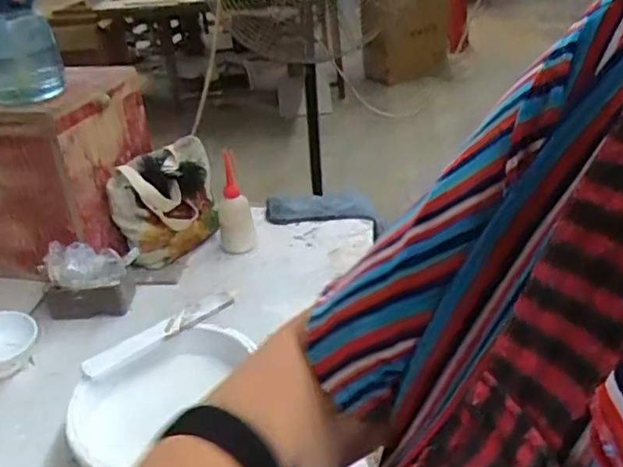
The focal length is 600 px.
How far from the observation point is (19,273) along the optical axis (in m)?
1.005

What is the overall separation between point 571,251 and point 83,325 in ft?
2.717

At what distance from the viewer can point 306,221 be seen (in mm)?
1124

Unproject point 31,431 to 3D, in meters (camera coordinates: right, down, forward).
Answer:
(-0.352, 0.249, 0.733)

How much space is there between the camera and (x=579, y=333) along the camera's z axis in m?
0.178

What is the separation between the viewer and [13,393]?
0.767 metres

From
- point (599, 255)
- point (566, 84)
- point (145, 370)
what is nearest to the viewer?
point (599, 255)

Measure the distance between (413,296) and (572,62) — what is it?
0.108 metres

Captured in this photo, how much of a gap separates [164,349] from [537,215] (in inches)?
23.50

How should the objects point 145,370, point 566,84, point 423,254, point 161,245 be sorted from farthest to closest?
point 161,245 > point 145,370 > point 423,254 > point 566,84

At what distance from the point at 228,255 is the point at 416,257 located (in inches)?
31.80

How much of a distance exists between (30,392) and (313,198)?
0.637 meters

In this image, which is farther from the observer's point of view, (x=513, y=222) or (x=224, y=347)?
(x=224, y=347)

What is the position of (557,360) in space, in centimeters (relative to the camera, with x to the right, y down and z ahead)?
(7.3, 3.8, 18.2)

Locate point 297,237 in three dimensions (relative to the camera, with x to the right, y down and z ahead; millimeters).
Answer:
(-26, 7, 1090)

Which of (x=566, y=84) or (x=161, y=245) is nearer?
(x=566, y=84)

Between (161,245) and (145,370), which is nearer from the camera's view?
(145,370)

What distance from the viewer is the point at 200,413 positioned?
28.8 centimetres

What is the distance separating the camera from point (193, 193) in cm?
107.6

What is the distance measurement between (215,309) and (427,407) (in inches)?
21.10

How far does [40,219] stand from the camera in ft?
3.095

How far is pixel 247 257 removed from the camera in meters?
1.033

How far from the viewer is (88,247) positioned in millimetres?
908
